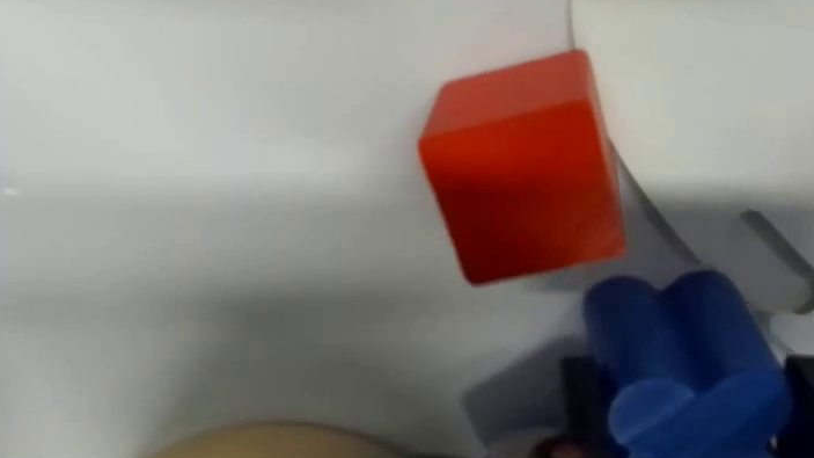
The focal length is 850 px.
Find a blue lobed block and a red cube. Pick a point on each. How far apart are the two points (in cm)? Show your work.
Blue lobed block: at (693, 413), depth ≈ 15.4 cm
Red cube: at (528, 180), depth ≈ 13.8 cm
Difference across the image ≈ 5.0 cm
Depth difference = 15.4 − 13.8 = 1.6 cm
Total distance = √(difference across the image² + depth difference²) = √(5.0² + 1.6²) = 5.2 cm
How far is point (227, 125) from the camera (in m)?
0.159
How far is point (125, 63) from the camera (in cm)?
15.2
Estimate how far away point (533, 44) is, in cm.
15.7
